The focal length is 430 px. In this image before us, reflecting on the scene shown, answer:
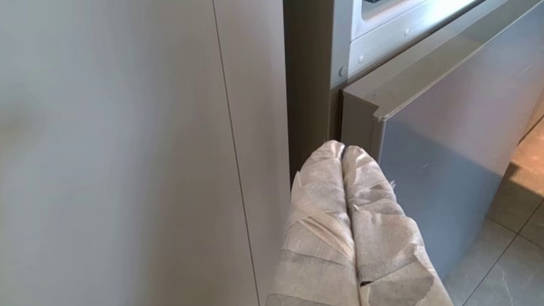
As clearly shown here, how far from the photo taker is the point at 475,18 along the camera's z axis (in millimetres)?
513

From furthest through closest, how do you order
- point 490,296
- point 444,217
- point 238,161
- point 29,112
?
point 490,296 > point 444,217 > point 238,161 > point 29,112

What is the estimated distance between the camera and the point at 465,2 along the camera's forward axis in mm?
527

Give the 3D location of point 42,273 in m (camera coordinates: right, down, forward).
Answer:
(-0.161, 0.085, 0.309)

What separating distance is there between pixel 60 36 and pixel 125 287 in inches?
8.33

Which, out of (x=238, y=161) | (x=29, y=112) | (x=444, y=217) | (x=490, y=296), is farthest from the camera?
(x=490, y=296)

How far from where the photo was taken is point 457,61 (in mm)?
435

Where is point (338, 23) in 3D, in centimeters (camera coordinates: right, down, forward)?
(5.5, -10.5, 35.7)

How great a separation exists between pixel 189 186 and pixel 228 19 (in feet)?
0.40

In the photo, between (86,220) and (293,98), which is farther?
(293,98)

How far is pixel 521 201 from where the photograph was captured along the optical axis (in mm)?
1253

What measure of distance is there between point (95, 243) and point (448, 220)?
0.62m

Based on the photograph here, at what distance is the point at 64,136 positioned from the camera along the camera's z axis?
0.26 meters

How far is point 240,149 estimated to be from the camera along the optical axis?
354 millimetres

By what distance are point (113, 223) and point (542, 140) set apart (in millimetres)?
1559

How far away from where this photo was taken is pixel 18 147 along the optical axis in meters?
0.25

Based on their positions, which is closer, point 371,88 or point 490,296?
point 371,88

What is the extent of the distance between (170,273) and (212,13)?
0.21 meters

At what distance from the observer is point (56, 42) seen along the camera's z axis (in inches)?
8.90

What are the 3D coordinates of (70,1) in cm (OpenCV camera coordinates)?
(-9.6, -7.2, 21.8)

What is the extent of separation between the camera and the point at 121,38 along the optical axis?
239mm

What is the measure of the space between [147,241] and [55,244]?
0.205 ft

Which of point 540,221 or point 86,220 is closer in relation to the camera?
point 86,220
